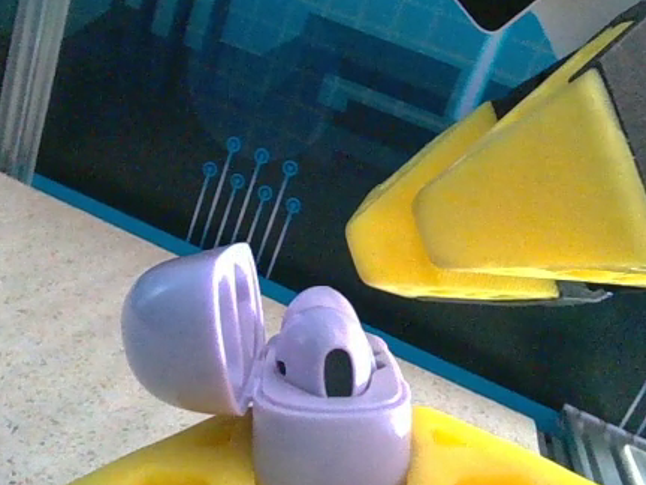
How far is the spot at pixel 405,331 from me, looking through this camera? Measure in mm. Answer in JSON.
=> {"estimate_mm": 669}
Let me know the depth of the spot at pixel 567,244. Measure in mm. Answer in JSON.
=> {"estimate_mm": 101}
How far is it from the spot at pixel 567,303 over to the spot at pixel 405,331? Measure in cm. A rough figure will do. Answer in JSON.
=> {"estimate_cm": 51}
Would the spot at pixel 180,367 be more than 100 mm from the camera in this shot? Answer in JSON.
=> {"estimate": false}
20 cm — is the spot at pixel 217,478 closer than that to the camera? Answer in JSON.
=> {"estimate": true}
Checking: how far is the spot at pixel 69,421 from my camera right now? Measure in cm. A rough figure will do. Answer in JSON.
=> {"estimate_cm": 38}
